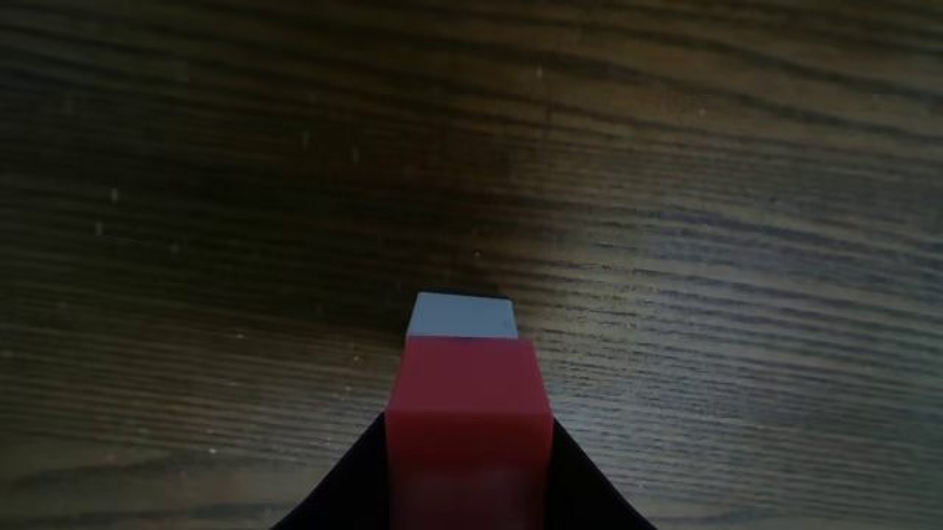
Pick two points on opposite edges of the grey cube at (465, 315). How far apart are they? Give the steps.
Physical size ≈ 2.6 cm
Edge pixels: (411, 315), (513, 315)
Size in the image = 513 - 411 = 102 px
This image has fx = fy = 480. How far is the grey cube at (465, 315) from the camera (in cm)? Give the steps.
Distance from the camera = focal length * physical size / size in the image = 480 * 2.6 / 102 = 12.2 cm
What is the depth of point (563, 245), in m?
0.127
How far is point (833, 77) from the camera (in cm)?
11.5
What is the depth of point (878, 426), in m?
0.142
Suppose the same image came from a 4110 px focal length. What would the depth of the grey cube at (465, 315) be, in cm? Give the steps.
Distance from the camera = focal length * physical size / size in the image = 4110 * 2.6 / 102 = 104.8 cm
